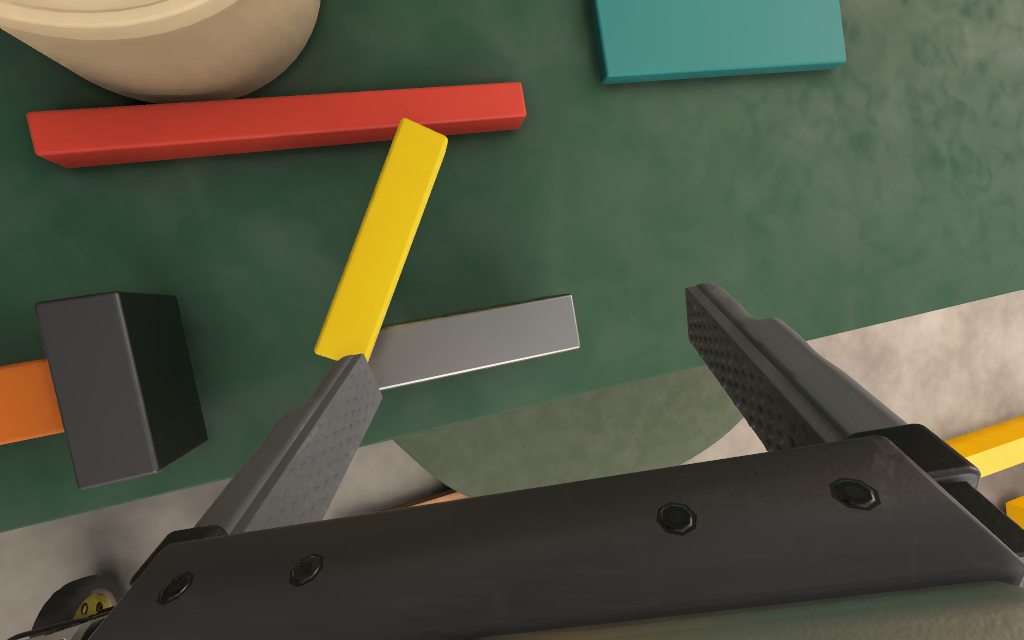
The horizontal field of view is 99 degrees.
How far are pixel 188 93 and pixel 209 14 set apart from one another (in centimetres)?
7.4

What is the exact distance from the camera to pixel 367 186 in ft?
0.906

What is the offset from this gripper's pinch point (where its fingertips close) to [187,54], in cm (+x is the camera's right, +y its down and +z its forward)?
(-15.5, -13.3, 5.2)

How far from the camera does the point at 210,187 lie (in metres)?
0.256

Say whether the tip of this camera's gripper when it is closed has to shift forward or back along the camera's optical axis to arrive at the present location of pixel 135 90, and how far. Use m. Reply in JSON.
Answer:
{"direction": "forward", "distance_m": 0.078}

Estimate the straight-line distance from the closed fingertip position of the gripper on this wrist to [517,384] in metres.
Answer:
0.153

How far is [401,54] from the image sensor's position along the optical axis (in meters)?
0.280

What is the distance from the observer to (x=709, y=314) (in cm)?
12.3

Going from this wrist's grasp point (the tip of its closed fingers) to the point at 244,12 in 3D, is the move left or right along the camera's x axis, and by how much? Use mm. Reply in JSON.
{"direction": "left", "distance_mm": 126}

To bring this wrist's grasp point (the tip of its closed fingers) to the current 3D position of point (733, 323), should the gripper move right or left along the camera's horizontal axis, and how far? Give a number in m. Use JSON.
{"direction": "right", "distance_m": 0.054}

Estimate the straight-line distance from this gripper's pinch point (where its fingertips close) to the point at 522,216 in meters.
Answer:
0.168

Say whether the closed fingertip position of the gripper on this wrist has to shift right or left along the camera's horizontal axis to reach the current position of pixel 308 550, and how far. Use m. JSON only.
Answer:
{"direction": "left", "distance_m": 0.034}

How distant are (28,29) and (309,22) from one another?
12.7cm

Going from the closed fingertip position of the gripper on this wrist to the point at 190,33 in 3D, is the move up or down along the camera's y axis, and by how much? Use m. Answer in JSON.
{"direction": "up", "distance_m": 0.135}

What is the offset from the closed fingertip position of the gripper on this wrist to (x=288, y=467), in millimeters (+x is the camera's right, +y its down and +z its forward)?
(-58, 27, -47)

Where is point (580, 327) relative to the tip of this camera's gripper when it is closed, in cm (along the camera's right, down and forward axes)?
(4.5, -0.4, 15.9)

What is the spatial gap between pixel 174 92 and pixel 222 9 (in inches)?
3.03

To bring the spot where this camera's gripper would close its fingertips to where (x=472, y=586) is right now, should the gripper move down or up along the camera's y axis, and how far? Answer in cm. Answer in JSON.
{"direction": "down", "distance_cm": 2.3}

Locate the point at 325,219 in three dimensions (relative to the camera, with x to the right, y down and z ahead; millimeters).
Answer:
(-116, -62, 271)

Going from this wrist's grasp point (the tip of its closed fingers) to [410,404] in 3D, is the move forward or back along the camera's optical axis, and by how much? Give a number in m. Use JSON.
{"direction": "forward", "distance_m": 0.133}
